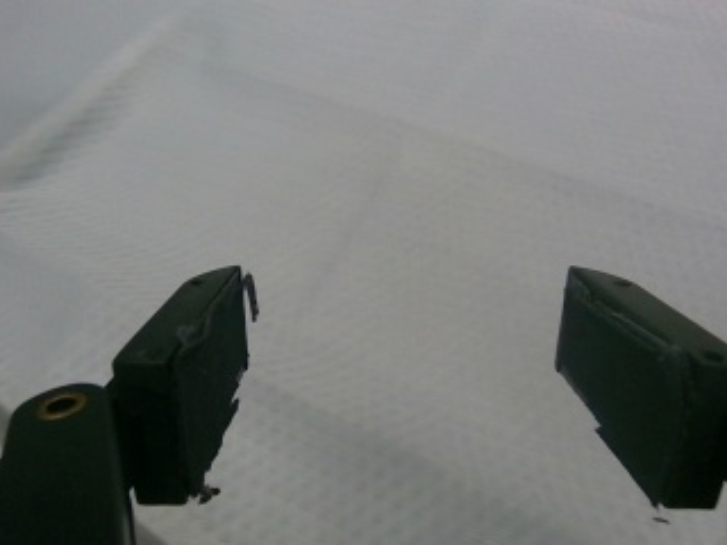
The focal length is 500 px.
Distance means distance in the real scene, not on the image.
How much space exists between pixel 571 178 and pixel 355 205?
0.105m

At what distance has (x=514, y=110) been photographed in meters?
0.263

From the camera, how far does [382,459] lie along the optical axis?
181 millimetres

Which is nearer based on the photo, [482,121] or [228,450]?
[228,450]

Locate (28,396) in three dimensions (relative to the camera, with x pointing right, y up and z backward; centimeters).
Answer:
(-13.8, -5.1, -20.2)

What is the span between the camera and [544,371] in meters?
0.193

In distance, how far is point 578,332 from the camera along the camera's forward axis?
9.2 cm

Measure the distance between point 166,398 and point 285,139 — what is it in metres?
0.216

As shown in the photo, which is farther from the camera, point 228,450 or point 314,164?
point 314,164

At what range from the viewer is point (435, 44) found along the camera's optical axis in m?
0.295

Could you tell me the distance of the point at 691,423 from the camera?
0.223 ft

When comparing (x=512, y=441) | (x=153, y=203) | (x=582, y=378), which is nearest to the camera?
(x=582, y=378)

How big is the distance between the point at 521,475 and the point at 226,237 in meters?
0.162

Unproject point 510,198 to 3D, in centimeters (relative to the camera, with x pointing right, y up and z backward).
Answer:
(7.0, 3.5, -23.5)

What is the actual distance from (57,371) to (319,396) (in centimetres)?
11.3

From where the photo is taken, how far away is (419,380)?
0.638ft

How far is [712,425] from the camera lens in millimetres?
68
